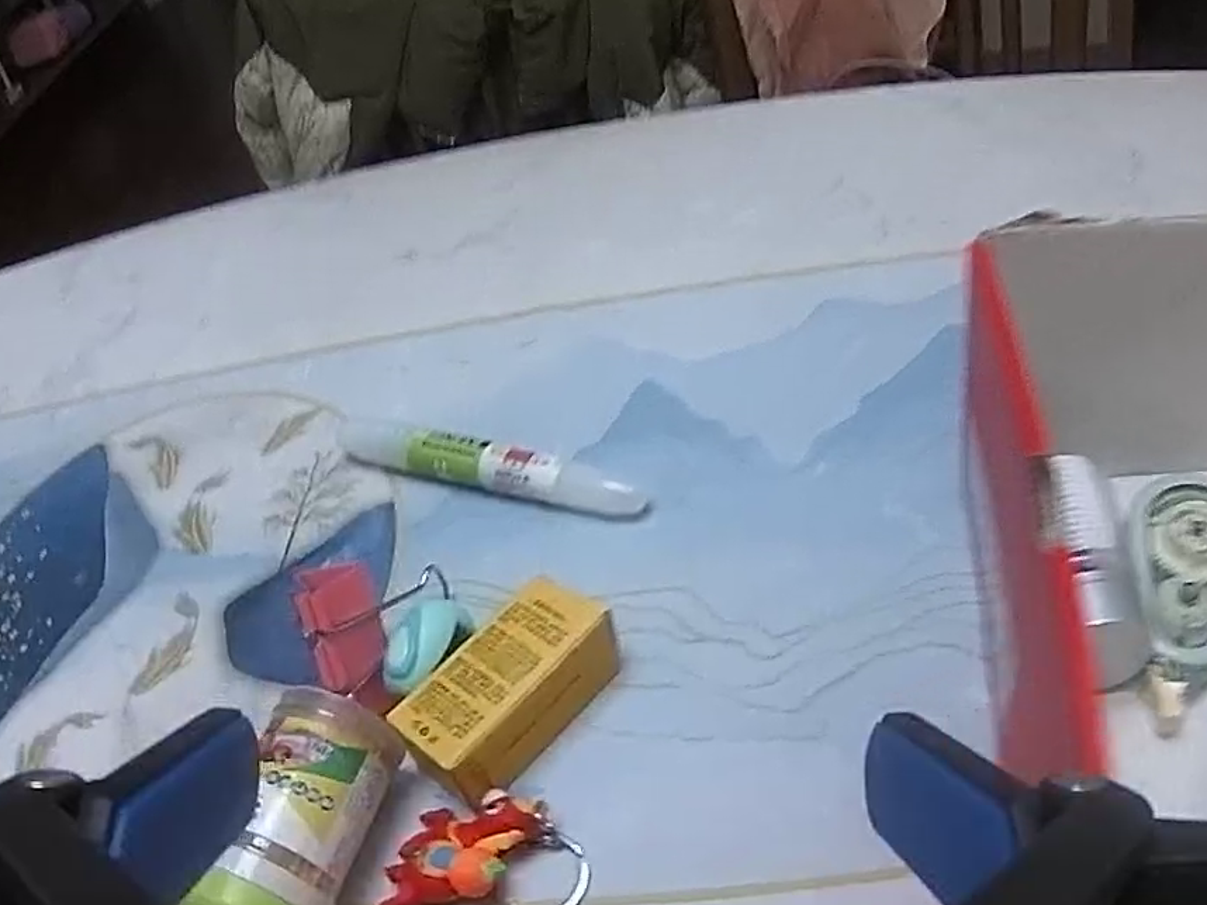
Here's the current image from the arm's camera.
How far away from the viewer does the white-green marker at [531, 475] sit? ~40.6 cm
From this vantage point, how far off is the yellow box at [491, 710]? ~31.6 cm
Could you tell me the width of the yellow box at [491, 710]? ~4.2 cm
